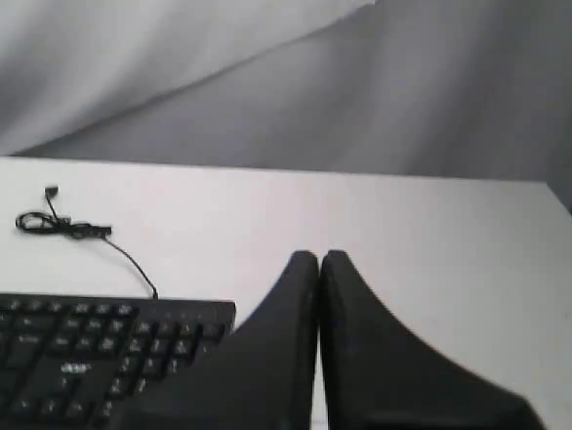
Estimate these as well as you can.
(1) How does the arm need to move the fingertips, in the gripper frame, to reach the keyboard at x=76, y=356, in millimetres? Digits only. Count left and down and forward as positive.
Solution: [+188, +200, +217]
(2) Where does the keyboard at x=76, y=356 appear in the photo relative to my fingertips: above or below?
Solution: below
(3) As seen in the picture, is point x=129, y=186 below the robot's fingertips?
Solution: no
